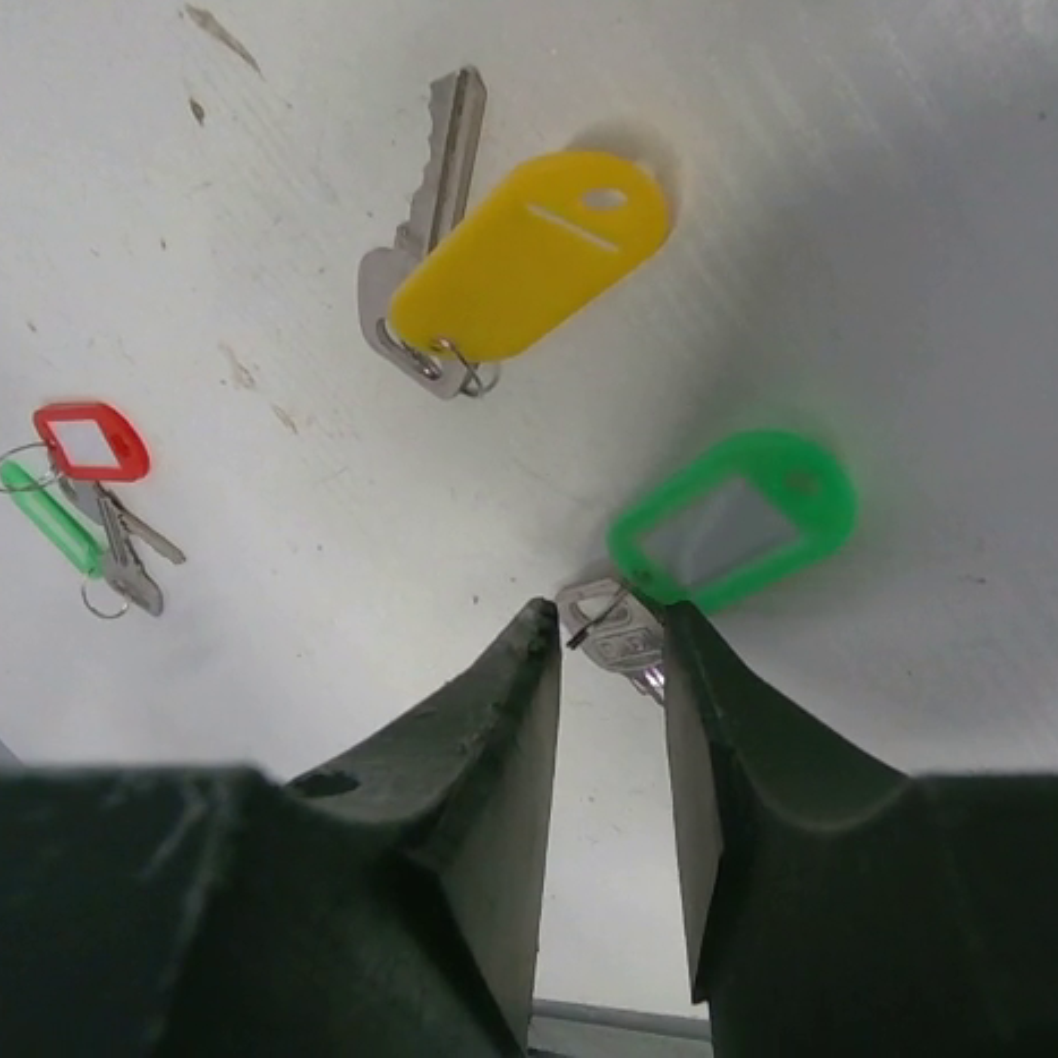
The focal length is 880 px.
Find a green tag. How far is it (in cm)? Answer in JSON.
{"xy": [762, 504], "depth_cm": 12.8}
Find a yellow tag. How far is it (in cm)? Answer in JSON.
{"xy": [569, 220], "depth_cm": 10.8}
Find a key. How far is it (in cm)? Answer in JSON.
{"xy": [461, 96], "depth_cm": 11.7}
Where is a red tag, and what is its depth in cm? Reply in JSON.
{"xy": [91, 440], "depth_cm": 23.4}
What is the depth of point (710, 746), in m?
0.088
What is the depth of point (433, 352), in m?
0.135
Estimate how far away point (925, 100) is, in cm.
8.9
